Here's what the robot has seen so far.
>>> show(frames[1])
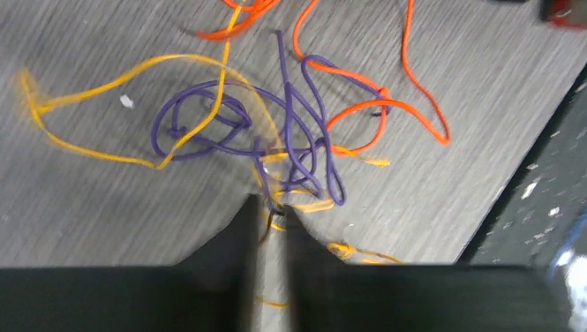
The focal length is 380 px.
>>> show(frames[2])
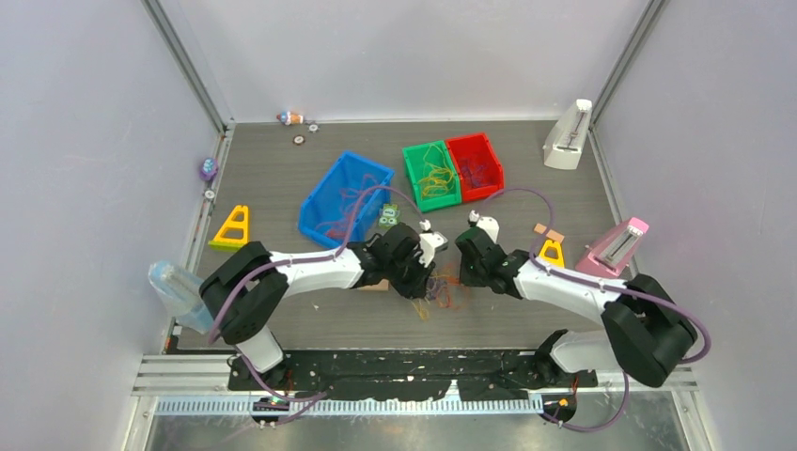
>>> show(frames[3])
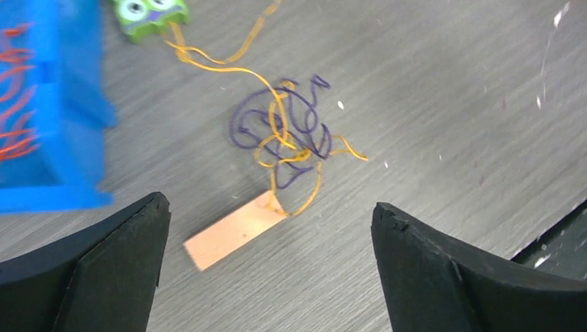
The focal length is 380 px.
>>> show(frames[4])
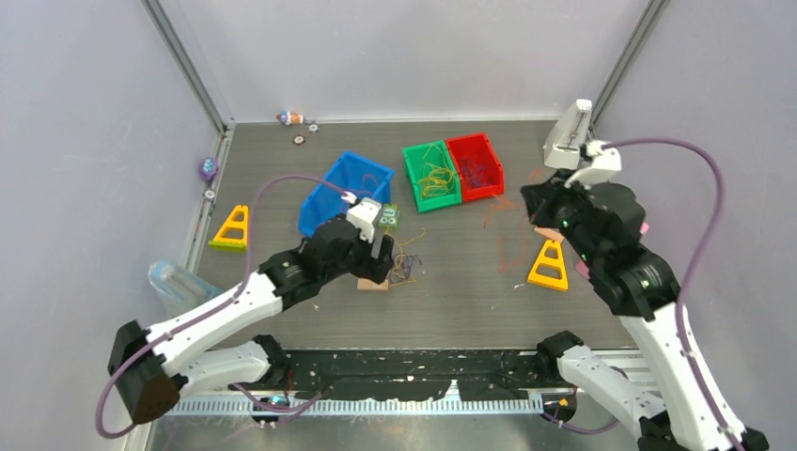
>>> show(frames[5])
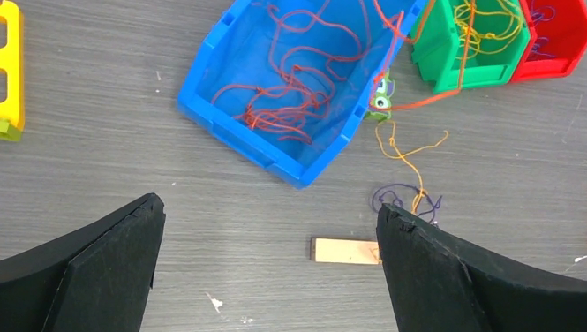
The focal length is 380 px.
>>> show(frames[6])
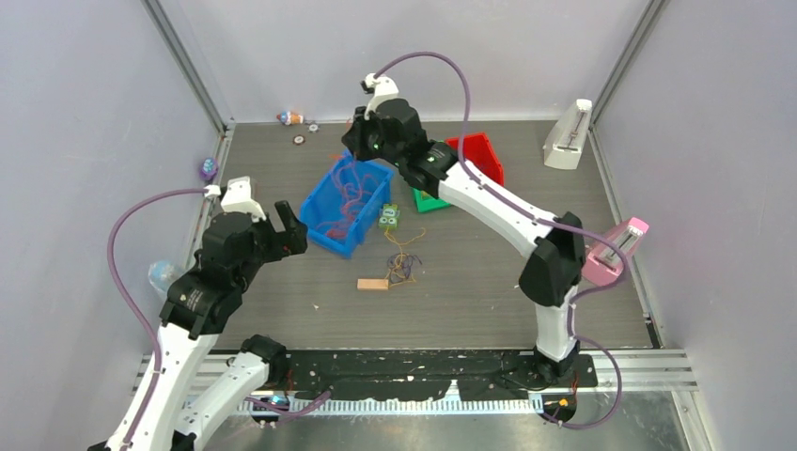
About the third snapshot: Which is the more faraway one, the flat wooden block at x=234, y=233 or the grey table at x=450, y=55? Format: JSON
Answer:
{"answer": "grey table"}
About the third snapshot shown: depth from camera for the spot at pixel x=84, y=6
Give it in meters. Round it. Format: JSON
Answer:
{"answer_m": 0.24}
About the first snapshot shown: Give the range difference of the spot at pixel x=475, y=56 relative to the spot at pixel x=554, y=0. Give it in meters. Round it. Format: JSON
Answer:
{"answer_m": 0.11}
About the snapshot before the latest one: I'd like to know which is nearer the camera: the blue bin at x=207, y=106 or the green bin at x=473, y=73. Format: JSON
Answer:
{"answer": "blue bin"}
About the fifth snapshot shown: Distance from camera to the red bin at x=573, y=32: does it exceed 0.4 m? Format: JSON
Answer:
{"answer": true}
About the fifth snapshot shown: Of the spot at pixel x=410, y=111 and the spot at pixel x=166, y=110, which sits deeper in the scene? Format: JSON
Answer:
{"answer": "spot at pixel x=410, y=111"}
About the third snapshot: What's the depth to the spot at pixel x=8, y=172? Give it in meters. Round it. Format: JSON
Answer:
{"answer_m": 0.26}
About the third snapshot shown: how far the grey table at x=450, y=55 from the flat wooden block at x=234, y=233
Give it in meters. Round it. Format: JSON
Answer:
{"answer_m": 0.24}
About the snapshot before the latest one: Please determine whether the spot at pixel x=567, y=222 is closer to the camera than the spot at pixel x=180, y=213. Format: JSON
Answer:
{"answer": false}
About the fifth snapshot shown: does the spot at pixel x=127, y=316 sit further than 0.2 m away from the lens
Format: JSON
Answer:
{"answer": false}
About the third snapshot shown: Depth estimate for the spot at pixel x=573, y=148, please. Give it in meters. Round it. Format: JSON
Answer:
{"answer_m": 0.35}
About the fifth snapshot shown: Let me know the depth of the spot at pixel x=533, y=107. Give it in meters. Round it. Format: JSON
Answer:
{"answer_m": 0.57}
